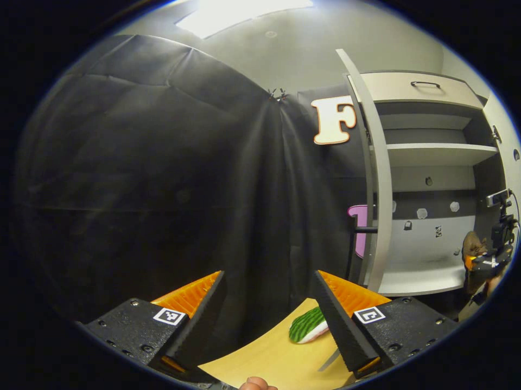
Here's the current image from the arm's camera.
Query: point [140, 149] or point [409, 238] nearer to camera
Result: point [140, 149]
Query: Depth estimate for point [178, 137], please. I need it in inches. Round it.
Result: Somewhere near 16 inches.
Query: From the camera, how far is point [339, 222], in inches? Round it.
Result: Somewhere near 29 inches.
Query: From where the camera stands, is point [332, 226] or point [156, 194] closer?
Result: The nearer one is point [156, 194].
Query: What is the distance between the camera and point [295, 156], in inches? Round it.
Result: Estimated at 34 inches.
